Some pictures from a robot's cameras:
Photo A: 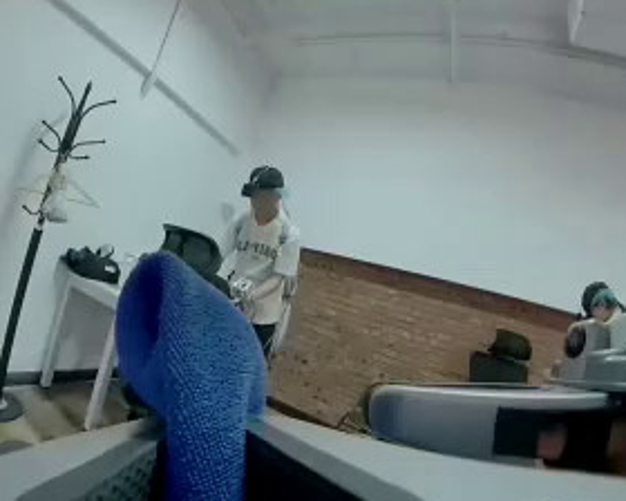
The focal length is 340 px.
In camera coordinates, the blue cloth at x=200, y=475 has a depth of eight centimetres.
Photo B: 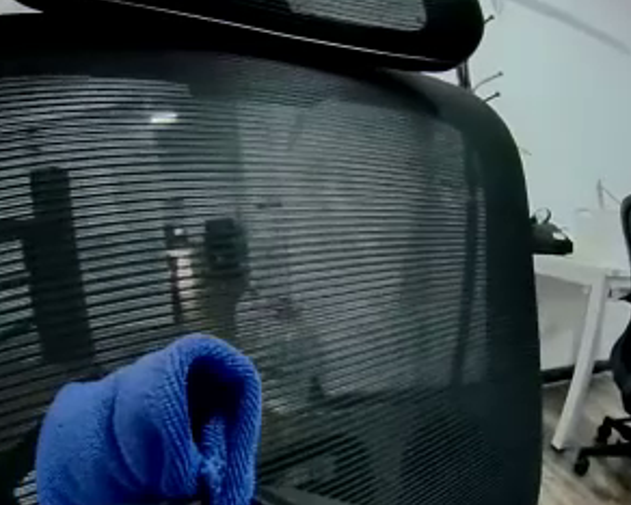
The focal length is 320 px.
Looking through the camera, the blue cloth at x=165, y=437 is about seven centimetres away.
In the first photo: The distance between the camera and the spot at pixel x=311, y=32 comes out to two hundred seventy-two centimetres.
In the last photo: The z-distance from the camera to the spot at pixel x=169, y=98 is sixteen centimetres.
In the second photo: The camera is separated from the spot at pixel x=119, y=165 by fourteen centimetres.
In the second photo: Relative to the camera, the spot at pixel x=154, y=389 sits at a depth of seven centimetres.
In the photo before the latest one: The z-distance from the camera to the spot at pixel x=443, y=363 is two hundred fifty-nine centimetres.
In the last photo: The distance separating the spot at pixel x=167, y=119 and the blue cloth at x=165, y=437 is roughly sixteen centimetres.
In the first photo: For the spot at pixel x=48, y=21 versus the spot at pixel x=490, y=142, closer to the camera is the spot at pixel x=48, y=21.
